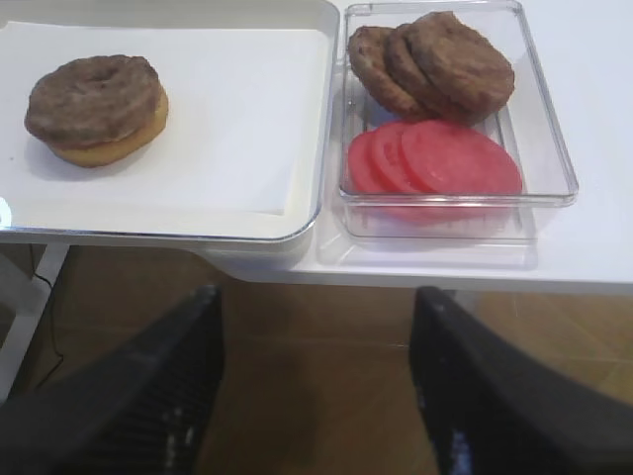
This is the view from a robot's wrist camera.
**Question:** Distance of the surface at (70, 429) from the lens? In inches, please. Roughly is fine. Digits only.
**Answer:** 2

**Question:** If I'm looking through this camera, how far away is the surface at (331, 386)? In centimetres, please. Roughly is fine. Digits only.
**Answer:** 104

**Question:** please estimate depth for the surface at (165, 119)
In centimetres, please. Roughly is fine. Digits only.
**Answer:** 37

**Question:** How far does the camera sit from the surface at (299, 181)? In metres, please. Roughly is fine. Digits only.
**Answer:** 0.34

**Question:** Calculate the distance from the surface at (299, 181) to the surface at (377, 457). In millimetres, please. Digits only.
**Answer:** 791

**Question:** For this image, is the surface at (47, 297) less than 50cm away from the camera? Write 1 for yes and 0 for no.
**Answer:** 0

